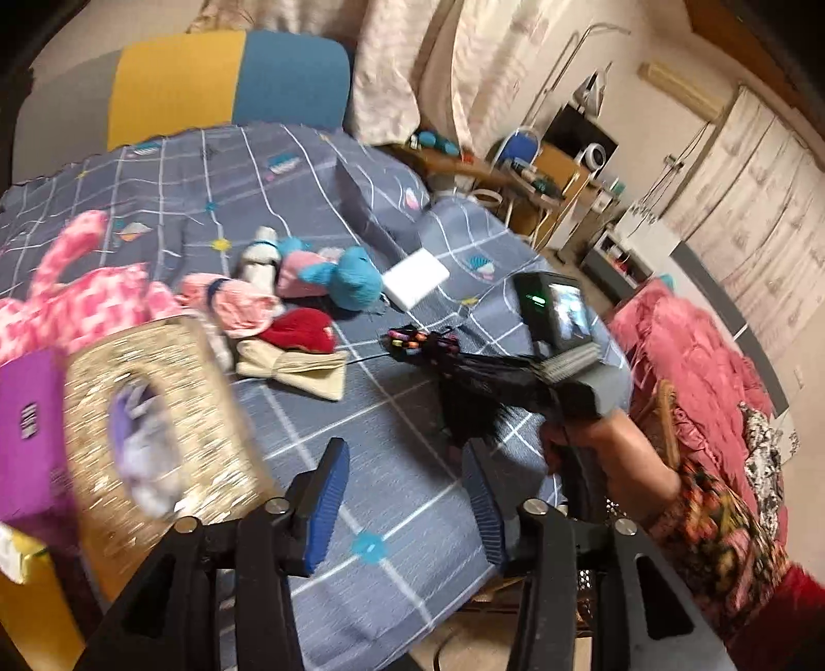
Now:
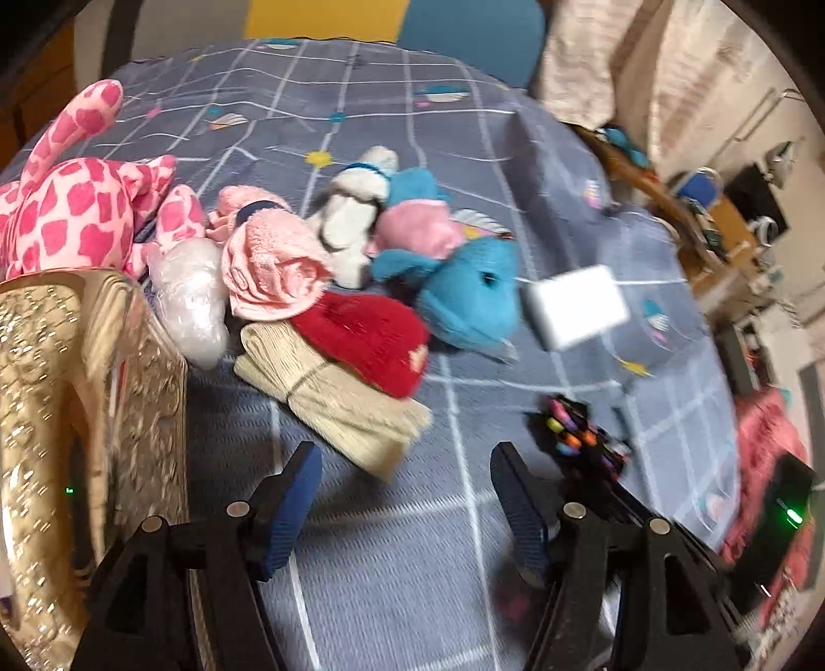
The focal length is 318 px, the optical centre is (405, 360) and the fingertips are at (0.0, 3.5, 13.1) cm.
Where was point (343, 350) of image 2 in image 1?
[292, 340]
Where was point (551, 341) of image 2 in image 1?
[402, 307]
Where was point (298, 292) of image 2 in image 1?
[262, 317]
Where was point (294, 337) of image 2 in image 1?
[264, 343]
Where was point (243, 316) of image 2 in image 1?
[240, 336]
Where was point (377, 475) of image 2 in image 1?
[332, 397]
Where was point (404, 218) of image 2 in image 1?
[294, 265]
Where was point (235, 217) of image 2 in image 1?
[206, 292]
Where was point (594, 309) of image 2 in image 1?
[424, 278]
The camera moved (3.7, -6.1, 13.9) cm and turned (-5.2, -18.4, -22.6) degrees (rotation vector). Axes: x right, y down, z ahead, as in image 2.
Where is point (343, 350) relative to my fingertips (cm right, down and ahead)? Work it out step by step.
Match in image 1: (292, 340)
Lens distortion: too large to triangulate
Depth by eye ≈ 15.1 cm
Right of the camera = (x - centre x) · depth / focal length = (343 - 405) · 15.1 / 318 = -2.9 cm
Down from the camera = (y - centre y) · depth / focal length = (350 - 360) · 15.1 / 318 = -0.5 cm
Offset = (right, down, depth) - fingertips = (-2.9, -0.5, 15.1) - (0.0, 3.5, 13.1) = (-2.9, -4.0, 2.0) cm
Between the fingers? no
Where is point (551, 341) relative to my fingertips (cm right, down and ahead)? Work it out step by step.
Match in image 1: (402, 307)
Lens distortion: small
Corrected for the turn = (402, 307) rotated by (5.2, 18.4, 22.6) degrees = (535, 297)
Shift in y = 297 - 341 = -44 px
Pixels from centre = 297 - 360 = -63 px
Depth = (focal length · move down - pixels from centre · move ahead) / shift = (318 · (-6.1) - (-63) · 13.9) / (-44) = (-1939.8 - (-875.7)) / (-44) = -1064.1 / (-44) = 24.2 cm
Right of the camera ≈ 12.0 cm
Down from the camera ≈ -1.5 cm
Offset = (right, down, depth) - fingertips = (12.0, -1.5, 24.2) - (0.0, 3.5, 13.1) = (12.0, -5.0, 11.1) cm
Between the fingers? no
